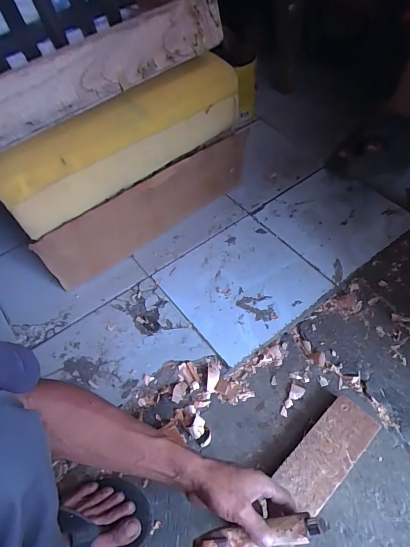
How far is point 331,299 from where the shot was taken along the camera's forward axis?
73.6cm

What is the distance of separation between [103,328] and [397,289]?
622mm

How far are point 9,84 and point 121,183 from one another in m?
0.223

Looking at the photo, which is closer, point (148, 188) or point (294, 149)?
point (148, 188)

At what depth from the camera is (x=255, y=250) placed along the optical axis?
826mm

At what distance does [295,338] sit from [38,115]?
0.576 meters

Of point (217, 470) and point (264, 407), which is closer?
point (217, 470)

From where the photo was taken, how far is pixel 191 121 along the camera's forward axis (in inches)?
29.02

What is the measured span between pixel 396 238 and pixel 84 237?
68.0 centimetres

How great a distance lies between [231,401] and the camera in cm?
63.5

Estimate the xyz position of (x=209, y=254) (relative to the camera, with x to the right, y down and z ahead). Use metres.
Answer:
(0.015, -0.039, 0.824)

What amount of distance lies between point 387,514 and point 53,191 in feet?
2.447

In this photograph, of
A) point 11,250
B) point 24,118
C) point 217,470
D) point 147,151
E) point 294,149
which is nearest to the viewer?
point 217,470

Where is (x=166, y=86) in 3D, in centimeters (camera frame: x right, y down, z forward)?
(-6.4, -32.9, 67.5)

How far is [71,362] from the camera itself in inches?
27.91

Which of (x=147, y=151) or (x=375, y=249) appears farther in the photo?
(x=375, y=249)

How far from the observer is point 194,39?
2.117ft

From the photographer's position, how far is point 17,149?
1.955ft

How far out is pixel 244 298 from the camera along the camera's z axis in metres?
0.748

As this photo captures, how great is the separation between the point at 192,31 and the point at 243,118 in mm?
465

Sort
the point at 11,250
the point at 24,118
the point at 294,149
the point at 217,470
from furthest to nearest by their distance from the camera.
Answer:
the point at 294,149 > the point at 11,250 > the point at 24,118 > the point at 217,470

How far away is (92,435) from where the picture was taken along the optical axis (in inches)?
16.43

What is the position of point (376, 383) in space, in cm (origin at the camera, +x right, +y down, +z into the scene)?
(31.5, 20.2, 61.8)
